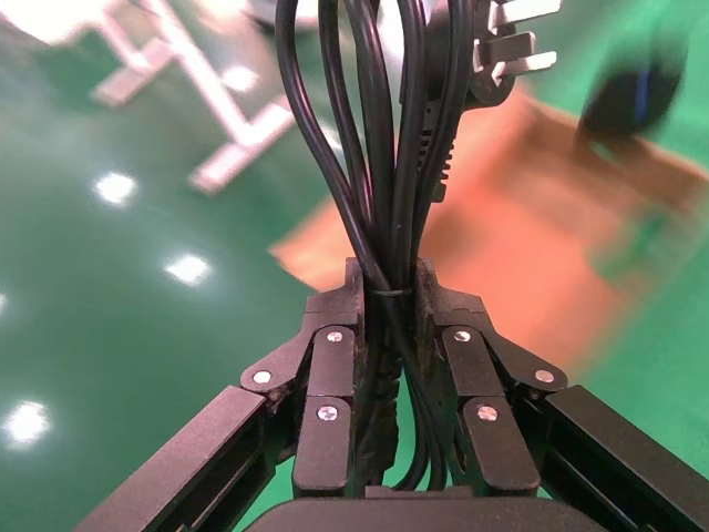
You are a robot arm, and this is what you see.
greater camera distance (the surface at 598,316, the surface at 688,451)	the surface at 598,316
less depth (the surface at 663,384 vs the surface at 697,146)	the surface at 663,384
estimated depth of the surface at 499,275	46.7cm
